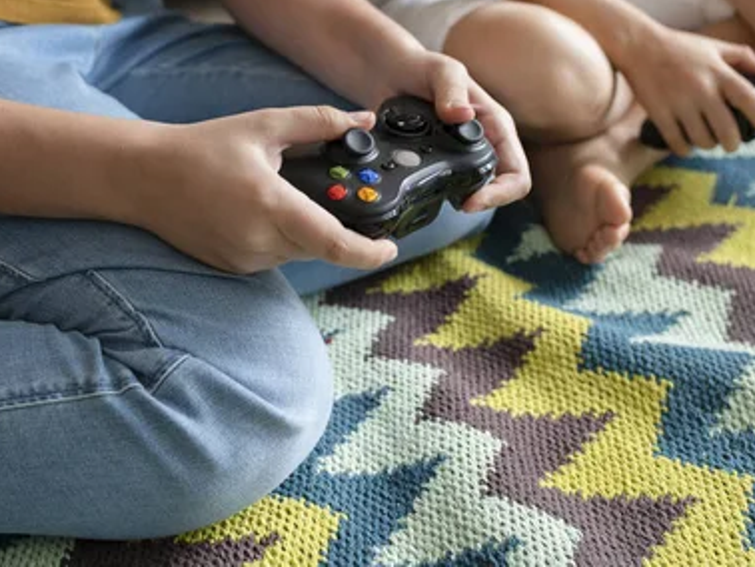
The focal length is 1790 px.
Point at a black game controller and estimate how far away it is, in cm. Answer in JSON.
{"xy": [394, 170], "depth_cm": 121.2}
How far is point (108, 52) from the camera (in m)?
1.46
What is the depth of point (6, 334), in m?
1.20
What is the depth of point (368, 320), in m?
1.42
